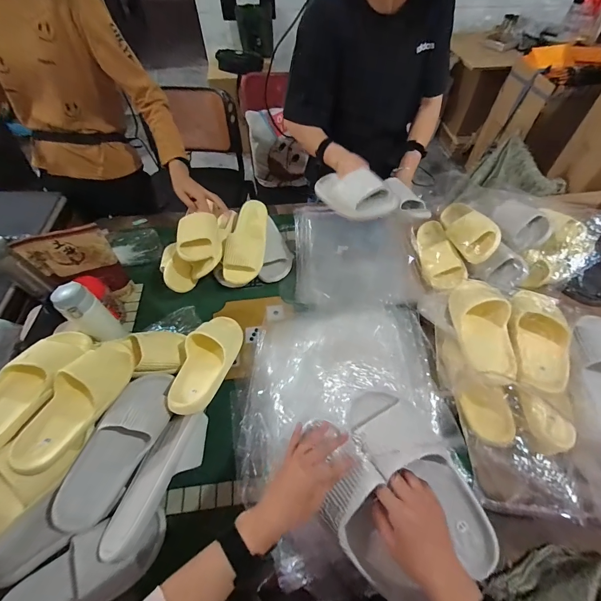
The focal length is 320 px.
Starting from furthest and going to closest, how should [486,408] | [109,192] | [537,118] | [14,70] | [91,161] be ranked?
[537,118] > [109,192] > [91,161] > [14,70] > [486,408]

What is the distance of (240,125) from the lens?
4.445 feet

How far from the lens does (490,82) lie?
1641mm

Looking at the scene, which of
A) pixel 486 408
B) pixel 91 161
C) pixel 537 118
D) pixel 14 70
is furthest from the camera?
pixel 537 118

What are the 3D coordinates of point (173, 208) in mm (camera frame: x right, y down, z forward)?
(-528, -393, 1322)

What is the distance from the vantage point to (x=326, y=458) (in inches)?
17.87

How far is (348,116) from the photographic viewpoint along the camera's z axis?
0.795 metres

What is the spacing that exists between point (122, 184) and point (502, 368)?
3.793 feet

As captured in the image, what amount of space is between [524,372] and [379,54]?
755 mm

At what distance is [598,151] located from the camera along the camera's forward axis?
102.5cm

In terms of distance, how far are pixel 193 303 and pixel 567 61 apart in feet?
6.383

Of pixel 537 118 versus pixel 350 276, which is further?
pixel 537 118

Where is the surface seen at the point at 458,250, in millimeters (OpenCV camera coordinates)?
(411, -134, 805)

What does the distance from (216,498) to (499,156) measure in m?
1.499

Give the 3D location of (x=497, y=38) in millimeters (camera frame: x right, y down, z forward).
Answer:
(1077, -1432, 1596)

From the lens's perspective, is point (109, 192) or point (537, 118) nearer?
point (109, 192)

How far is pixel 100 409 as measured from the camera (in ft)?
1.999

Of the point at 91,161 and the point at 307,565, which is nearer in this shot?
the point at 307,565

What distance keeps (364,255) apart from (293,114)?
419mm

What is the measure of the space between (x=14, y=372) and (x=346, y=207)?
70.2cm

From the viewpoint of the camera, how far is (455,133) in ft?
6.373

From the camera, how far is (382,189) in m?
0.677

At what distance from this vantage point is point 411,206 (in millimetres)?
730
